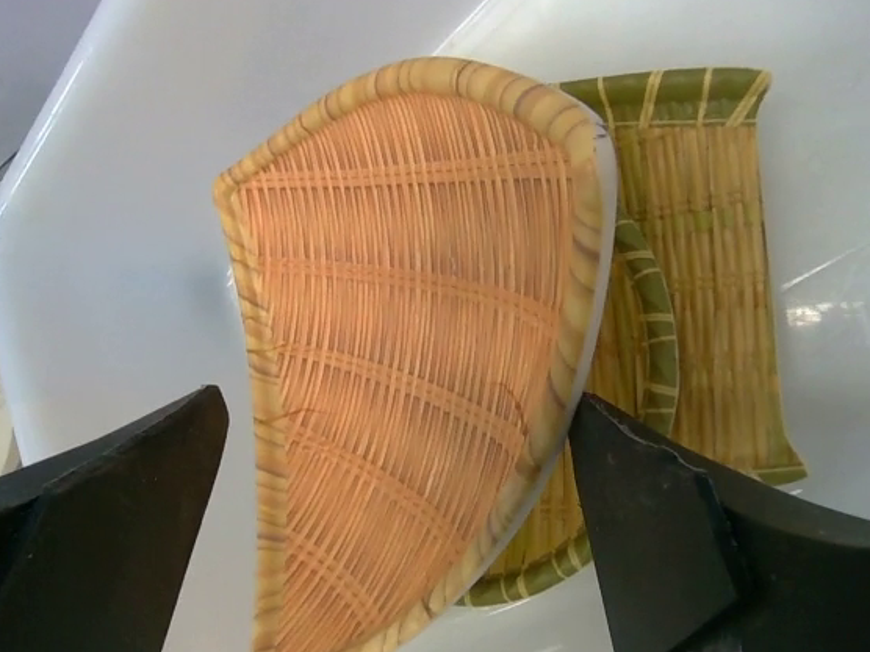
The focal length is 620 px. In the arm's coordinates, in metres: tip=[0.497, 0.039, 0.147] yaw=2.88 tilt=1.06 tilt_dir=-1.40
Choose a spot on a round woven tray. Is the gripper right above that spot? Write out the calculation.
Round woven tray: at (650, 343)
Spot straight below the gripper: (587, 384)
Error right in the image ≈ 0.037 m
Error up in the image ≈ 0.015 m
Image right, in the arm's axes = (cos(yaw), sin(yaw)) = (cos(2.88), sin(2.88)) = (-0.966, 0.259)
Image up, in the arm's axes = (-sin(yaw), cos(yaw)) = (-0.259, -0.966)
Move = error right × image right + error up × image up = 0.037 × (-0.966, 0.259) + 0.015 × (-0.259, -0.966) = (-0.040, -0.005) m
Goal = tip + move = (0.497, 0.039) + (-0.040, -0.005) = (0.457, 0.034) m
Distance to move = √((-0.040)² + (-0.005)²) = 0.040 m
Lined up (within 0.02 m)? 0.040 ≥ 0.02, so no
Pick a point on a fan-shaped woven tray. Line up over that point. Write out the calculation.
Fan-shaped woven tray: at (421, 343)
Spot straight below the gripper: (587, 384)
Error right in the image ≈ -0.034 m
Error up in the image ≈ 0.016 m
Image right, in the arm's axes = (cos(yaw), sin(yaw)) = (cos(2.88), sin(2.88)) = (-0.966, 0.259)
Image up, in the arm's axes = (-sin(yaw), cos(yaw)) = (-0.259, -0.966)
Move = error right × image right + error up × image up = -0.034 × (-0.966, 0.259) + 0.016 × (-0.259, -0.966) = (0.029, -0.024) m
Goal = tip + move = (0.497, 0.039) + (0.029, -0.024) = (0.526, 0.015) m
Distance to move = √(0.029² + (-0.024)²) = 0.038 m
Already lined up (within 0.02 m)? 0.038 ≥ 0.02, so no
